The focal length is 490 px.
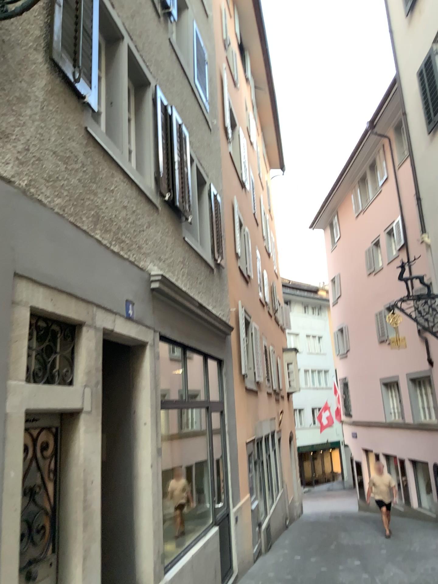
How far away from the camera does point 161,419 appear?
4621 millimetres

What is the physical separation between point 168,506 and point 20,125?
11.5 ft

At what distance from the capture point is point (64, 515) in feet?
10.1

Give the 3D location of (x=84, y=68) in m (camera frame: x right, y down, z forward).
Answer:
(-1.00, -1.64, 3.60)

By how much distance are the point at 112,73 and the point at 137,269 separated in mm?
1884

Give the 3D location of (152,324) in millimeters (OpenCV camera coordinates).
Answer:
(-635, 318, 4613)

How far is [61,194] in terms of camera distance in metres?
3.27

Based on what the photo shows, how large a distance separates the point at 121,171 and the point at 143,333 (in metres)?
1.45

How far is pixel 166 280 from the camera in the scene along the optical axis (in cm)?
492

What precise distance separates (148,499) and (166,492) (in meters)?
0.26

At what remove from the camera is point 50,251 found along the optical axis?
3.08 meters

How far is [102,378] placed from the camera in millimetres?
4426

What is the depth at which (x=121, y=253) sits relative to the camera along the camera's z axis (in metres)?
4.10

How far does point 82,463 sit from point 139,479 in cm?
125

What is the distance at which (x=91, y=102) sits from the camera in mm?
3697

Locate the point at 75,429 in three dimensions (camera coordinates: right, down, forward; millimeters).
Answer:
(-959, 919, 3232)

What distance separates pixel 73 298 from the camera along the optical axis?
3307 mm
